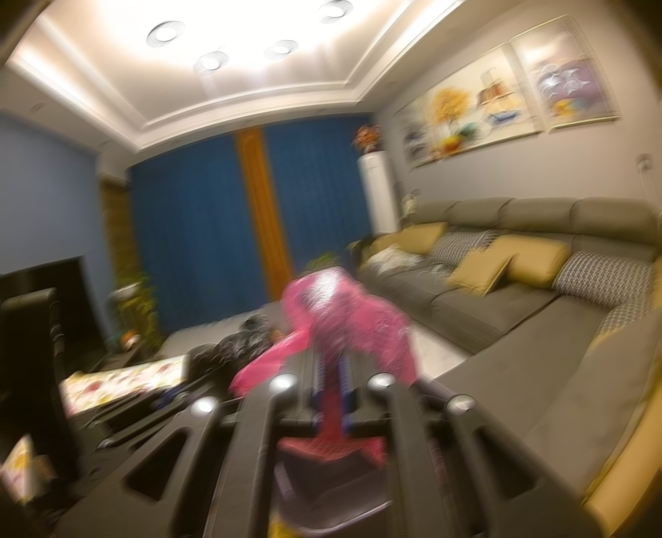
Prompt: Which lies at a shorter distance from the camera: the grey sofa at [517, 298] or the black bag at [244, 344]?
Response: the black bag

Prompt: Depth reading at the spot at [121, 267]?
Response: 2.26 m

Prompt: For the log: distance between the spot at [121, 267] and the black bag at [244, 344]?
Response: 3.14 m

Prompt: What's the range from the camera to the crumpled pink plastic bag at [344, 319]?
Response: 0.12 m

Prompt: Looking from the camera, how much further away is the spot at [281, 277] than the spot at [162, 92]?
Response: 1.68 m

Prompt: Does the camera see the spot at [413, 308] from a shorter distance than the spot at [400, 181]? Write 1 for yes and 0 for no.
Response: 1

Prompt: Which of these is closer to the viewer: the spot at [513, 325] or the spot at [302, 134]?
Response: the spot at [513, 325]

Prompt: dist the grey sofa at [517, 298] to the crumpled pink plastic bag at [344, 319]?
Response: 1.50 m

